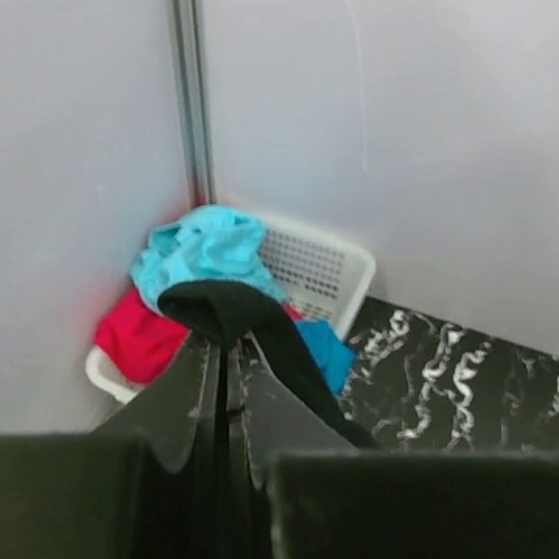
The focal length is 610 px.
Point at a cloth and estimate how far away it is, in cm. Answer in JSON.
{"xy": [214, 243], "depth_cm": 77.7}
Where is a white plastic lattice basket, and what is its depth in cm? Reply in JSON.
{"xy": [324, 274], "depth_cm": 88.0}
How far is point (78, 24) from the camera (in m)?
0.575
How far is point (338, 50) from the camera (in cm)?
66.6
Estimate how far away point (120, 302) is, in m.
0.786
